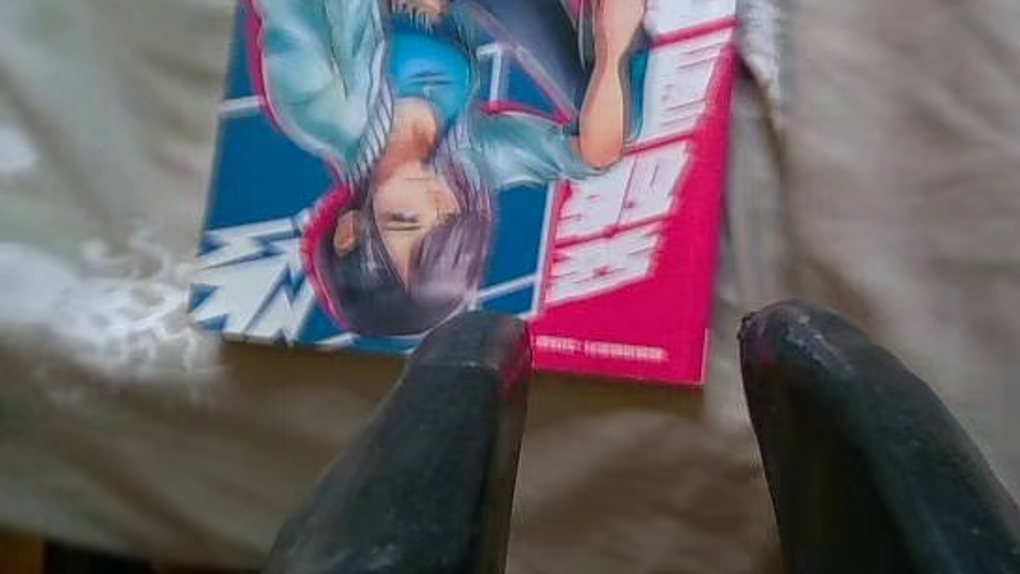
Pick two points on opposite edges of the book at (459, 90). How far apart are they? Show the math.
Real size ≈ 14.5 cm
Edge pixels: (228, 67), (728, 118)
Apparent size = √((728 - 228)² + (118 - 67)²) = 503 px
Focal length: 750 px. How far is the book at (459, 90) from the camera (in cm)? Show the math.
Distance = focal length · real size / apparent size = 750 · 14.5 / 503 = 21.6 cm
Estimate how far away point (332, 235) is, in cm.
21.5
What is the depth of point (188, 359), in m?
0.218
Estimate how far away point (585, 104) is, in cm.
21.8
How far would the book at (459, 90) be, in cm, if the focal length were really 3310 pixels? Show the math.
Distance = focal length · real size / apparent size = 3310 · 14.5 / 503 = 95.4 cm
